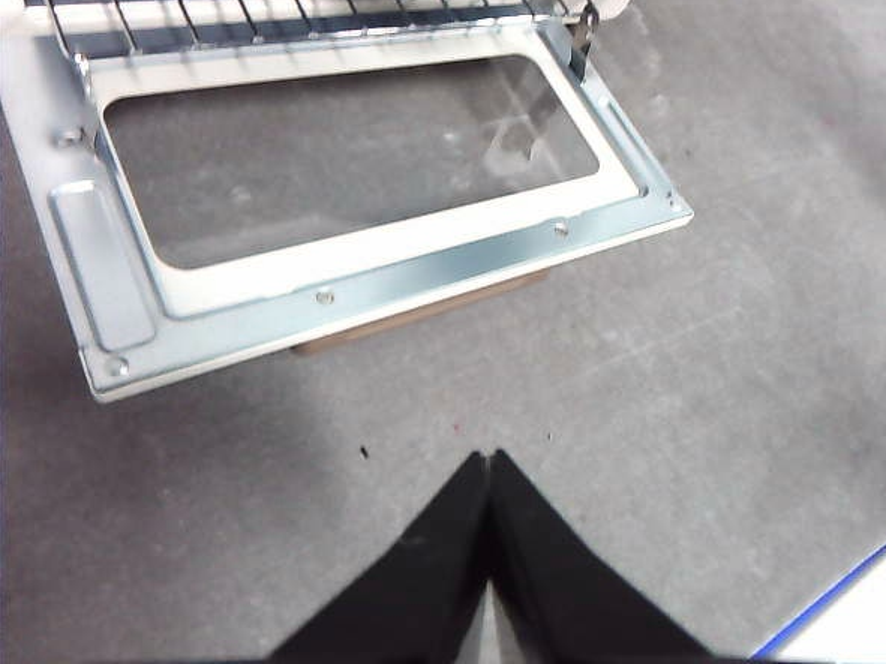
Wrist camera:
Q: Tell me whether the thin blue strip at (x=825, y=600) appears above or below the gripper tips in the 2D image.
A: Below
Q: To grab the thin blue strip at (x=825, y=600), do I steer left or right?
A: Right
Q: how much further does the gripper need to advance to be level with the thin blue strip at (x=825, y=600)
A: About 160 millimeters
